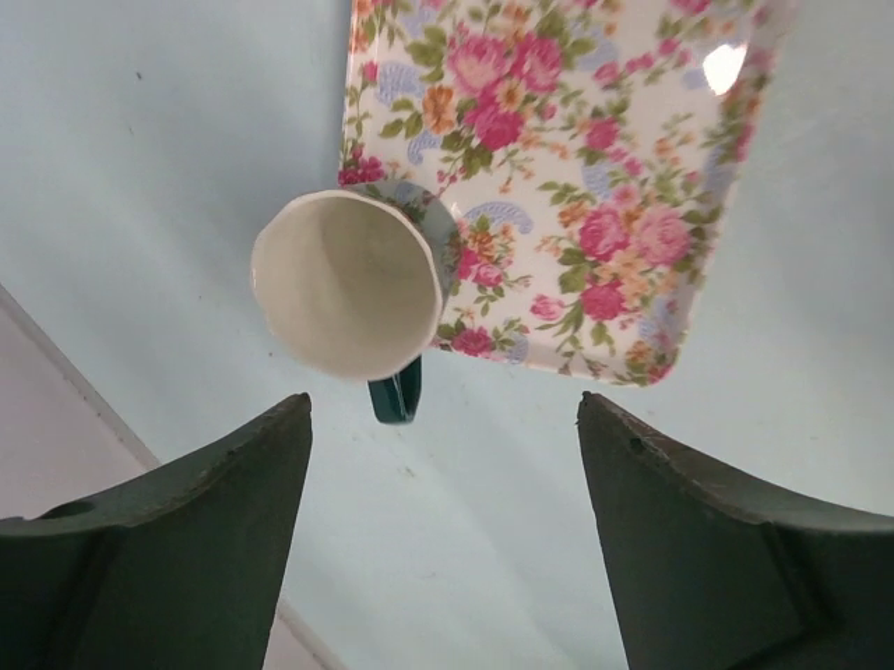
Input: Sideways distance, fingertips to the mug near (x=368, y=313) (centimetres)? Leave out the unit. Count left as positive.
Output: 3.5
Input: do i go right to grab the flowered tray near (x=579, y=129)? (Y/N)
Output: Y.
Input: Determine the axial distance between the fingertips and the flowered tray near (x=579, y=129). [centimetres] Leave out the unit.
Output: 19.5
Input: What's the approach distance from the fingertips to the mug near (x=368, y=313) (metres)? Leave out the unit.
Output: 0.084
